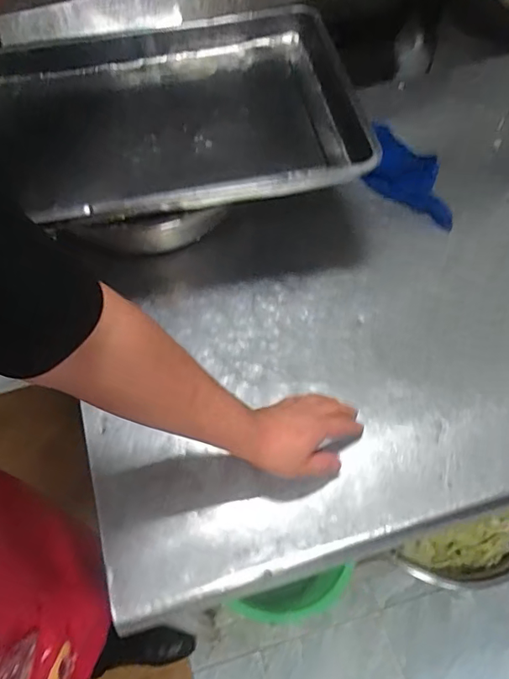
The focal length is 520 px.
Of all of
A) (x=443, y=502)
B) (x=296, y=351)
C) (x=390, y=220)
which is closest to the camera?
(x=443, y=502)

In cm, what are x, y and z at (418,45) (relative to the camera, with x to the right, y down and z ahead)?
(45.7, -82.2, 147.6)

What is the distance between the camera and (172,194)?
2.075 feet

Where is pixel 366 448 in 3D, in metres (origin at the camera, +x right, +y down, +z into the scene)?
(0.136, 0.132, 0.643)

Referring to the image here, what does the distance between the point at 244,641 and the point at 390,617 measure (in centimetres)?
35.3

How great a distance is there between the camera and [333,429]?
1.953 feet

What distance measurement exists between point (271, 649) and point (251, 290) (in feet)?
3.049

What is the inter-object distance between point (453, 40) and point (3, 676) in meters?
1.609

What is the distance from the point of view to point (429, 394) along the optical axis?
0.683m

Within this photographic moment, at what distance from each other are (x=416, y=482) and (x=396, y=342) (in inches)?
7.70

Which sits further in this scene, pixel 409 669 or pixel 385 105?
pixel 409 669

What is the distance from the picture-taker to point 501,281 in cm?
78.1

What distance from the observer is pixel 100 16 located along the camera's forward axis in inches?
49.63

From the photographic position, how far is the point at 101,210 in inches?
24.49

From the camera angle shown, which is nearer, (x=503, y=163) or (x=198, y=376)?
(x=198, y=376)

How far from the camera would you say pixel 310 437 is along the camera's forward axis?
565 mm

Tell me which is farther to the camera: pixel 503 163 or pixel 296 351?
pixel 503 163

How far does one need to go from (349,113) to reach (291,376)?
0.385 m

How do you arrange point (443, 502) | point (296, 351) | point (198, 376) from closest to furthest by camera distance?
point (198, 376) → point (443, 502) → point (296, 351)

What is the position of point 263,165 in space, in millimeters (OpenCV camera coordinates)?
(11, -233, 697)

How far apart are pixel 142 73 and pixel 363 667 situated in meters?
1.330

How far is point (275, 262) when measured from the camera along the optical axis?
2.745ft

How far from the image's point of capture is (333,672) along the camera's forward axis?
4.012 ft
